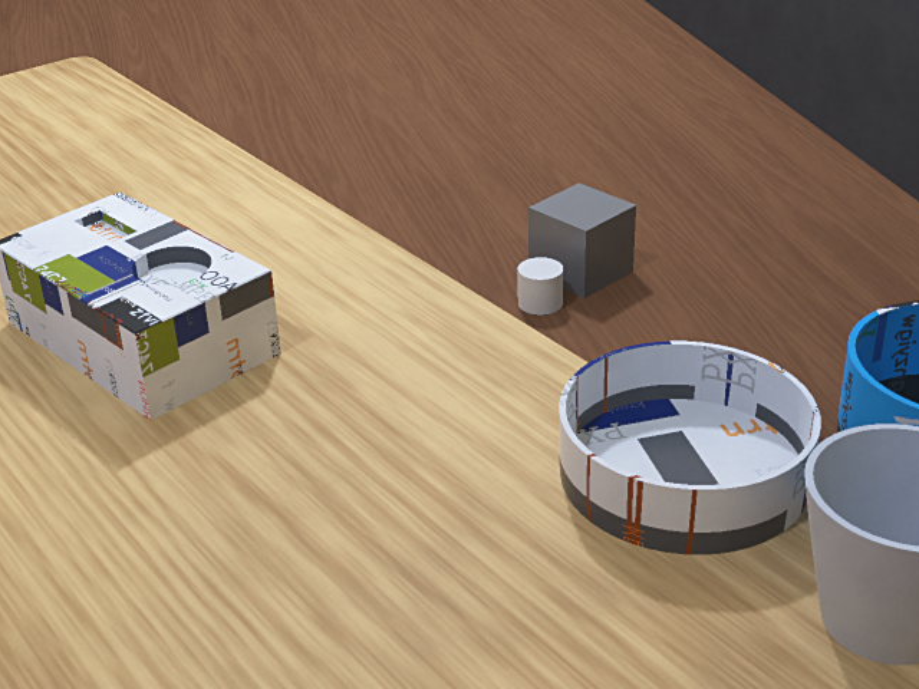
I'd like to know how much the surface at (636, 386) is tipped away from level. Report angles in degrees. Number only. 88
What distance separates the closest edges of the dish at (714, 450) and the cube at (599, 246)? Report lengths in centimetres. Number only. 7.6
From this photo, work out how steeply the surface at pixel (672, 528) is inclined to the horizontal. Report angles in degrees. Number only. 88
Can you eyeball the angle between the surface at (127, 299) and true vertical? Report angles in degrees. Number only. 90
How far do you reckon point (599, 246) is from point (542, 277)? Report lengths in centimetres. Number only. 2.9
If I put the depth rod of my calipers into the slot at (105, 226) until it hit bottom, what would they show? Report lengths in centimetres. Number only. 0.4
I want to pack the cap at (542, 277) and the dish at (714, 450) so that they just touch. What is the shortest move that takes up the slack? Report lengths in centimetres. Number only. 6.9
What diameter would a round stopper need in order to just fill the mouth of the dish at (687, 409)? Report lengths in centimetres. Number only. 7.7
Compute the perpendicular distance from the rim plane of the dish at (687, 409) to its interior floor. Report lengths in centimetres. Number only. 2.2
